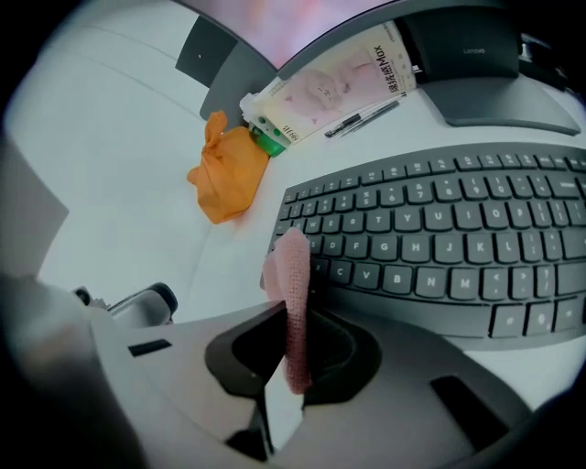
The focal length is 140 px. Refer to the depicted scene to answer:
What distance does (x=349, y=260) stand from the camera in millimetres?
93

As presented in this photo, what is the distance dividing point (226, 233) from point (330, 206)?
32.5 centimetres

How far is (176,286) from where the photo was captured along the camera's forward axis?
0.429 m

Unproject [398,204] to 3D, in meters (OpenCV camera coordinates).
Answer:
(0.070, -0.019, 0.080)

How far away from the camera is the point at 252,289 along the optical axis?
7.24 inches

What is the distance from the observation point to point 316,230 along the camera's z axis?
4.78 inches

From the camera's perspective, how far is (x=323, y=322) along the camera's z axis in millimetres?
73

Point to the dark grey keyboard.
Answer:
(440,247)

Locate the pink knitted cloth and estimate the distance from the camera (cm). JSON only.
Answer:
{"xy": [291, 274], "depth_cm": 9.7}

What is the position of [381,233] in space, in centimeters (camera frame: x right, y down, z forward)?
(5.7, 0.0, 8.4)

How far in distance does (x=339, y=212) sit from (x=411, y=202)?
2.18 inches

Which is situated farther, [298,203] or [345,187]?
[298,203]

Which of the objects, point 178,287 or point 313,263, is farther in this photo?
point 178,287

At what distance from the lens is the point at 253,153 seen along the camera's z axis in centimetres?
31.0

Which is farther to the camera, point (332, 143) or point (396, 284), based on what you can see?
point (332, 143)

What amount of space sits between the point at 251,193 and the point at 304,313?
0.285 m

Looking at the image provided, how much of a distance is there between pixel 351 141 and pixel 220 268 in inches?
14.05

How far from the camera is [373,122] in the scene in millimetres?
151

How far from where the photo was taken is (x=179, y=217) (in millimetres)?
467
